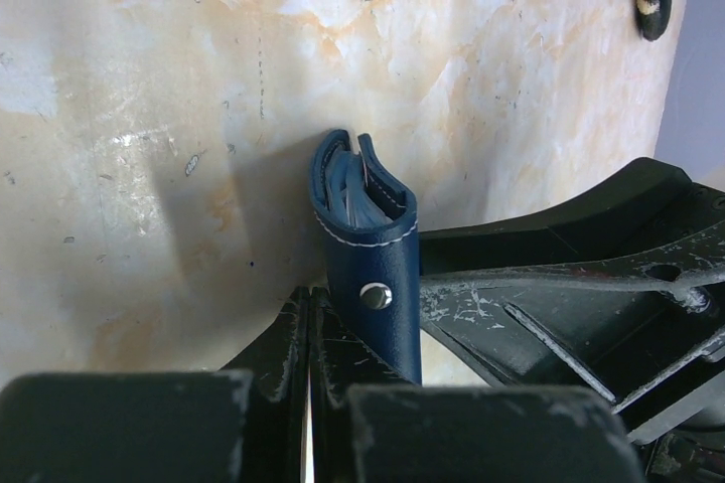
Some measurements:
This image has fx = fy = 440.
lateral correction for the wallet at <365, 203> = right
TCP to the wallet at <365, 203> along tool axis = 12 mm
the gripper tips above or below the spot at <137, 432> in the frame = above
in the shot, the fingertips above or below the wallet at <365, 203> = below
